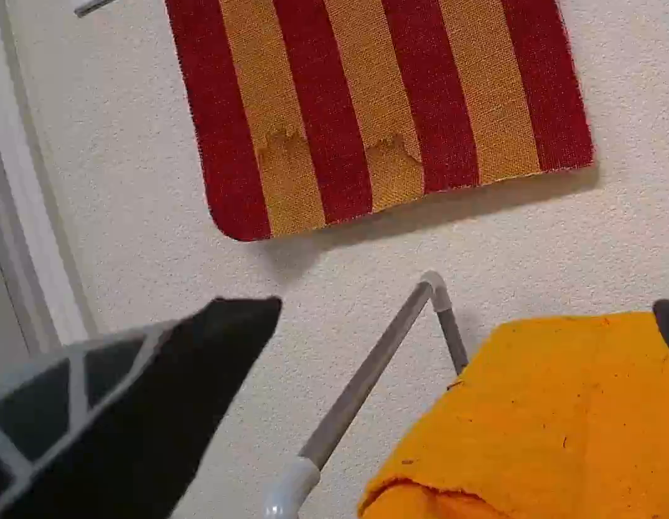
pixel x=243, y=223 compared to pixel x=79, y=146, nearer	pixel x=243, y=223
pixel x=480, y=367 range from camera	0.344m
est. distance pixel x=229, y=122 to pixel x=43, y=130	0.248m
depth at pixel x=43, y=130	0.669m
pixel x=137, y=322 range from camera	0.675m
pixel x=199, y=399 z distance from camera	0.095m
